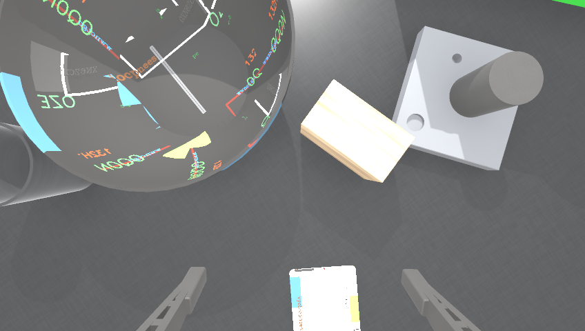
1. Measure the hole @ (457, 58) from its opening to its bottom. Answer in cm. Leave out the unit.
0.9
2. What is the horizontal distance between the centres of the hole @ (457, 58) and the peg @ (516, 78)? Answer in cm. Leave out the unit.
3.1
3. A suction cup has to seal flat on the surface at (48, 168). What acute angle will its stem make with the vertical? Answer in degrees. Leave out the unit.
86
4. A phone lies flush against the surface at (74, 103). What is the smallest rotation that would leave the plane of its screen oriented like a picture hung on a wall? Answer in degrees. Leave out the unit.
26
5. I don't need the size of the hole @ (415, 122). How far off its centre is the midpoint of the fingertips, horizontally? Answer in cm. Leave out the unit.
12.6
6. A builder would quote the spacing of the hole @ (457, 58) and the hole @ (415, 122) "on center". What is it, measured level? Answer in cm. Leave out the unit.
5.8
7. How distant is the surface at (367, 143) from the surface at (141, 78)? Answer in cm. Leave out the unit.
18.5
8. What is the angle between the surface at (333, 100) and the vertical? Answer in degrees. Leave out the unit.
90
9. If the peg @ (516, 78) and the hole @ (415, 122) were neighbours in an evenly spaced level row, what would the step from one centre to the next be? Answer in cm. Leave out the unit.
4.6
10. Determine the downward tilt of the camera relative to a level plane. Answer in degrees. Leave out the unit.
89
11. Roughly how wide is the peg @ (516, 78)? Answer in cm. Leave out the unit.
3.2
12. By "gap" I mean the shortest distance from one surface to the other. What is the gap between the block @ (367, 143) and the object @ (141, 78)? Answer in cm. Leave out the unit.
1.7
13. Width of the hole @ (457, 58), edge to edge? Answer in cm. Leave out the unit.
0.7
